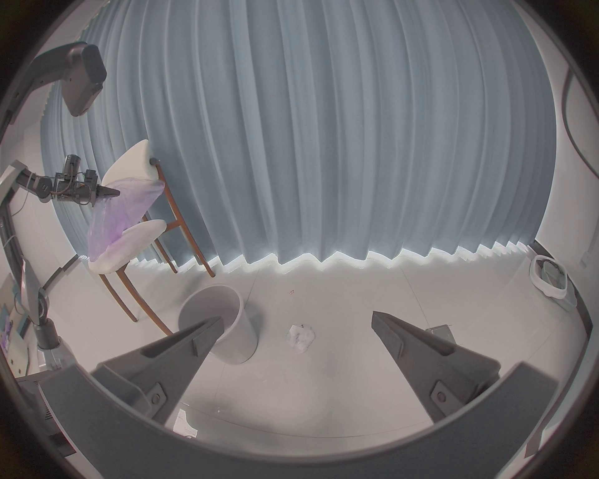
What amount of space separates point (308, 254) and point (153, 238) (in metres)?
0.793

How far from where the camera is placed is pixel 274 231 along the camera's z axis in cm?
77.8

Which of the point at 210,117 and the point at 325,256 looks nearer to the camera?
the point at 210,117

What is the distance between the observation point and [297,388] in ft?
1.313

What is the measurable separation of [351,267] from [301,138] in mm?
677

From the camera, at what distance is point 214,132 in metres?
0.532

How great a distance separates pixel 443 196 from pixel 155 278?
1.838m

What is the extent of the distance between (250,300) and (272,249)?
33.0 cm

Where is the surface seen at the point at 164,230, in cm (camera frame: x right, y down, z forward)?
(-57.5, -4.0, 57.4)

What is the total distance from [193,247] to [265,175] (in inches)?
21.44

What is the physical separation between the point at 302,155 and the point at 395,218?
0.527 meters

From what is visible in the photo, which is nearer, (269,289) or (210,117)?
(210,117)

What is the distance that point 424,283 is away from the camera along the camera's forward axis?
67.0cm

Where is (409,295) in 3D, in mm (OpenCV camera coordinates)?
(510, 257, 632)

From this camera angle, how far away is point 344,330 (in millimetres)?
559

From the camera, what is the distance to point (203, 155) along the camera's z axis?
2.100 ft

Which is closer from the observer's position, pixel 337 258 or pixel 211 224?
pixel 211 224

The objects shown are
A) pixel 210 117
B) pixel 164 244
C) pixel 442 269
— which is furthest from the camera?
pixel 164 244

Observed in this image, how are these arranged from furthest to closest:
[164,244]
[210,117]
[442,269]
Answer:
[164,244] → [442,269] → [210,117]

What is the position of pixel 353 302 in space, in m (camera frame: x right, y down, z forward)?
(0.242, 0.273, 0.665)

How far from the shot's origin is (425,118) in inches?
17.36

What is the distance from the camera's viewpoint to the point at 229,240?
913 millimetres

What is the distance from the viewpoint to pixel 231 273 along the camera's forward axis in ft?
3.024
